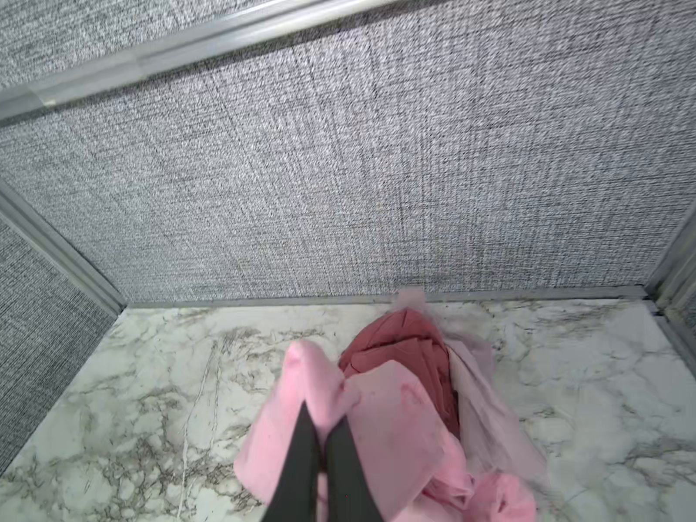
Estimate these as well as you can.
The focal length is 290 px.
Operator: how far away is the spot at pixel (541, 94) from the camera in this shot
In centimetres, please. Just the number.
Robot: 37.1
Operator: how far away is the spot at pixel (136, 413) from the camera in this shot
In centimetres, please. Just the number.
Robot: 53.5
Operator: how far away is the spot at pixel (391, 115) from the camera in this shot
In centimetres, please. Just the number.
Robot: 40.2
